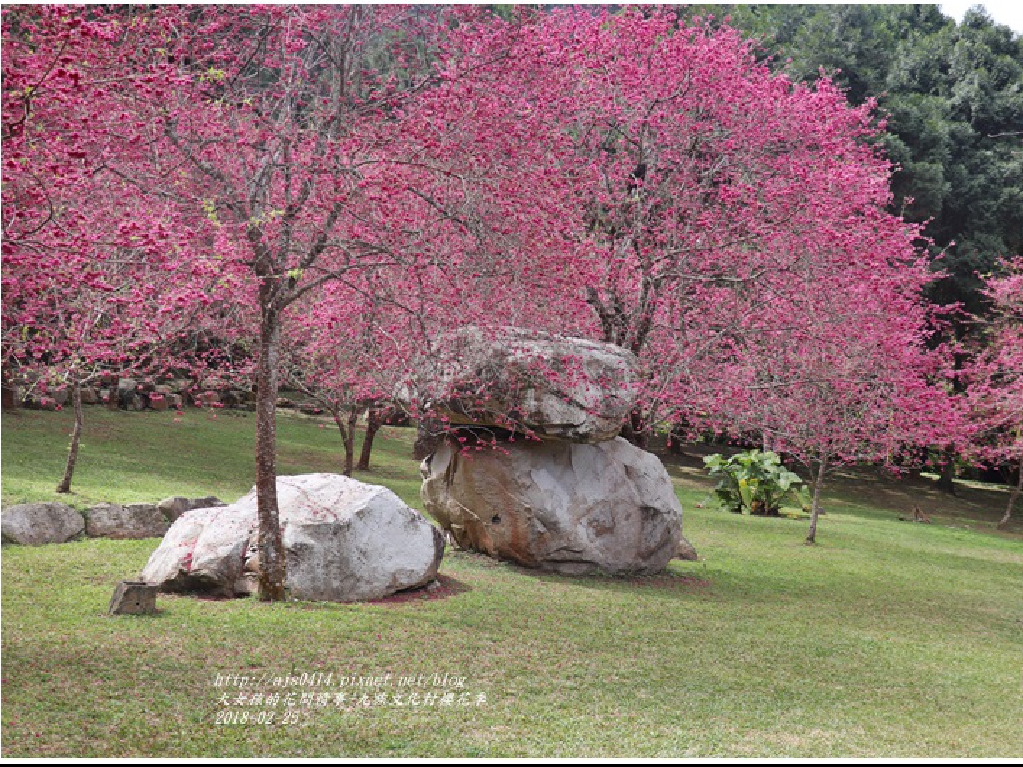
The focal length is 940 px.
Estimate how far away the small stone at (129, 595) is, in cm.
728.5
